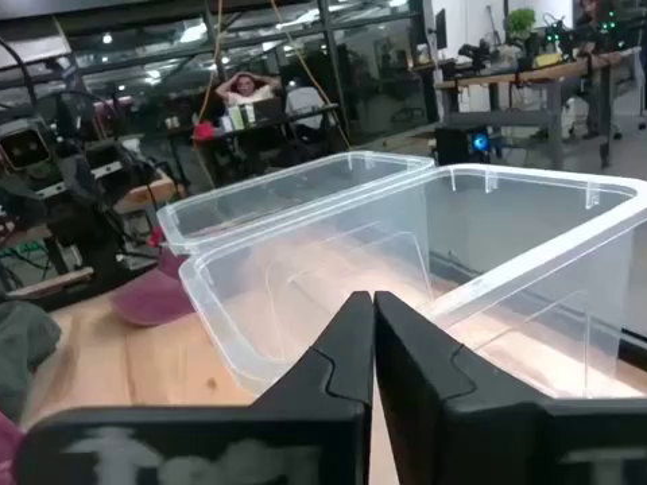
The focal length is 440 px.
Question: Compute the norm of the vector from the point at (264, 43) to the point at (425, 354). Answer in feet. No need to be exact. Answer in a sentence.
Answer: As the crow flies, the point at (264, 43) to the point at (425, 354) is 17 feet.

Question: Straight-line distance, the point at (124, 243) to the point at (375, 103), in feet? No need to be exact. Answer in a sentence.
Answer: From the point at (124, 243) to the point at (375, 103) it is 16 feet.

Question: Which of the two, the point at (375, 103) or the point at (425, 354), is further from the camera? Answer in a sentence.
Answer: Checking the point at (375, 103) against the point at (425, 354), the farther from the camera turns out to be the point at (375, 103).

